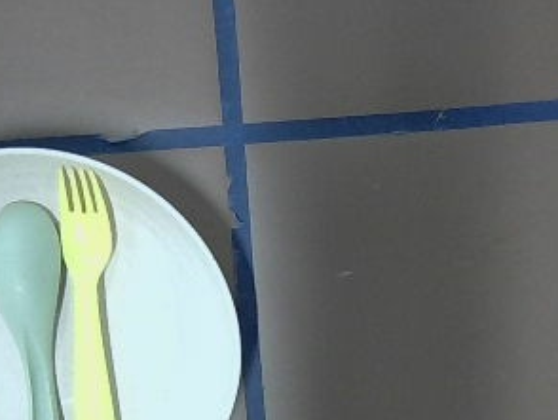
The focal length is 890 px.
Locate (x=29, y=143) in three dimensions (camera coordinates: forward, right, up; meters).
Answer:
(0.436, -0.121, 0.032)

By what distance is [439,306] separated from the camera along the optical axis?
0.446m

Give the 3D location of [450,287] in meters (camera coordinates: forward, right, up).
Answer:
(0.444, 0.086, -0.039)

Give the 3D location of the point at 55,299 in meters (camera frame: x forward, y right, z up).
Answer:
(0.442, -0.111, -0.045)

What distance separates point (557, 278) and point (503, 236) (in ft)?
0.116

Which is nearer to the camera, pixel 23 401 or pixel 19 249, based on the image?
pixel 19 249

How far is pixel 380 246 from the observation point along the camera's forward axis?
0.441m

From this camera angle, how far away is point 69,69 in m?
0.428

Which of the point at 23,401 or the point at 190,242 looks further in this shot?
the point at 23,401

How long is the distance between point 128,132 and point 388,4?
5.39 inches

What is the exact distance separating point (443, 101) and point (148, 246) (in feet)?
0.522

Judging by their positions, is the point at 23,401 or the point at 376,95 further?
the point at 23,401

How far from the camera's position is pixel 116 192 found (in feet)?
1.414

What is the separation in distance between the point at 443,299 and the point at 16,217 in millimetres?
215

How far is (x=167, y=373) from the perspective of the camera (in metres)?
0.455

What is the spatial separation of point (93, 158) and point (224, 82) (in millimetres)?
74

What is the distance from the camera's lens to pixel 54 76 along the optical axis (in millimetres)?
429

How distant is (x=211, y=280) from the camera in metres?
0.437

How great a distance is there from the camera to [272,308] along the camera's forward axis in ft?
1.473

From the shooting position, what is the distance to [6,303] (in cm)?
43.5
